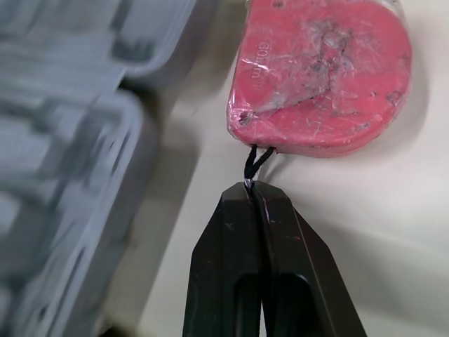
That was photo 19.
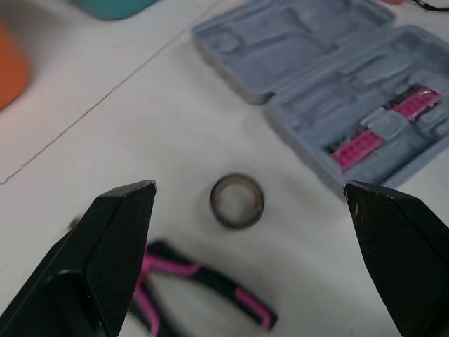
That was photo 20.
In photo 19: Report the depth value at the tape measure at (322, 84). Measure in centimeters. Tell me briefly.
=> Roughly 8.7cm.
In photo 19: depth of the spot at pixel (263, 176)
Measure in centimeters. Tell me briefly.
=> Somewhere near 10.2cm.
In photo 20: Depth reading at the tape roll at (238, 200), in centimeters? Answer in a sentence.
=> It's roughly 22.0cm from the lens.
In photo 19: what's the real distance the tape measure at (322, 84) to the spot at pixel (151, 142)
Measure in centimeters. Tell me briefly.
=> Roughly 6.6cm in a straight line.
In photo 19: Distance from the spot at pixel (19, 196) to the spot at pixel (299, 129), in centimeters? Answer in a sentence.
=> That's roughly 11.8cm.
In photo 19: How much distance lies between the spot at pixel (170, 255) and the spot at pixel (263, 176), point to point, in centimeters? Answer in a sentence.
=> My estimate is 4.6cm.
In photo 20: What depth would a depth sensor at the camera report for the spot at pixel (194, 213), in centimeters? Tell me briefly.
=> 21.8cm, roughly.
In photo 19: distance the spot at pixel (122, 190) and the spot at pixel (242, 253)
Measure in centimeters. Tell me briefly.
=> About 5.6cm.
